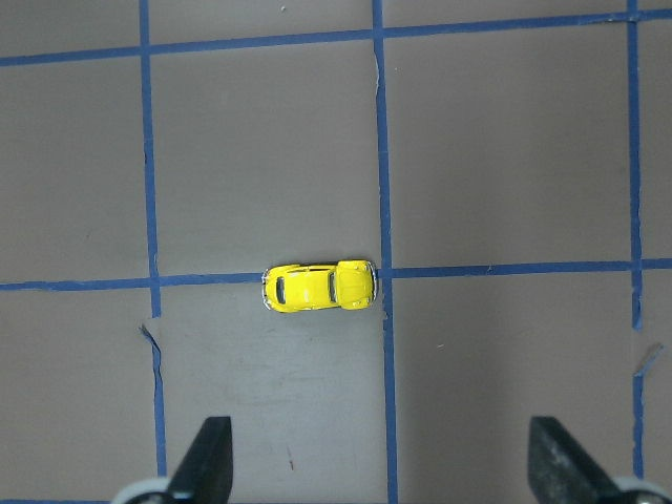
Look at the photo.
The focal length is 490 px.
the car located at x=317, y=287 offset from gripper (L/R): Left by 1.4 in
fingertips to the car located at x=317, y=287 along approach axis: 11.8 in
